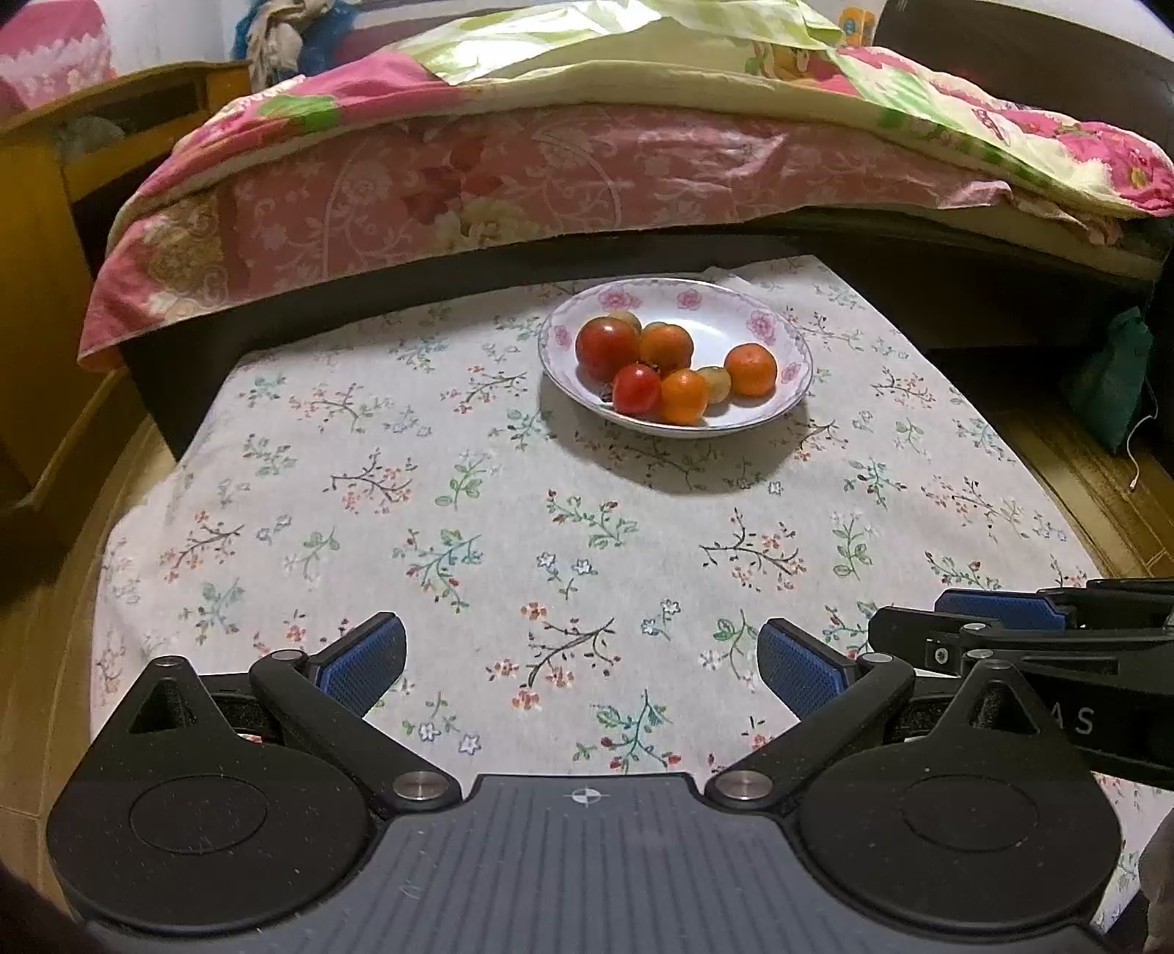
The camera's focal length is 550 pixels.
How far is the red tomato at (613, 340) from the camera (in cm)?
35.2
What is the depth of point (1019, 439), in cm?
75.9
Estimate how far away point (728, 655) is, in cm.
23.3
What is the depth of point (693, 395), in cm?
30.6
